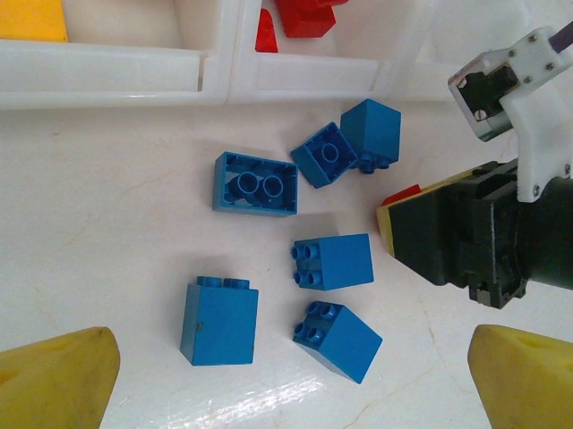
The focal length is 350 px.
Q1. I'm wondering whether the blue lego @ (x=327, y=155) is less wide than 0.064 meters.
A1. yes

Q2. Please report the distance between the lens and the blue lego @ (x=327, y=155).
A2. Maybe 24.1 centimeters.

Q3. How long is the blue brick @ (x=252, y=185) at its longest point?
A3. Looks like 5.0 centimeters.

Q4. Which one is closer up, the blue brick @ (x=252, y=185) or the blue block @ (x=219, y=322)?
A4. I'd say the blue block.

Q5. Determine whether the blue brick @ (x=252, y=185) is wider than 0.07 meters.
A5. no

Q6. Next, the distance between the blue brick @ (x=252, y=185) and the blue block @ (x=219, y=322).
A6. That's roughly 8.0 centimeters.

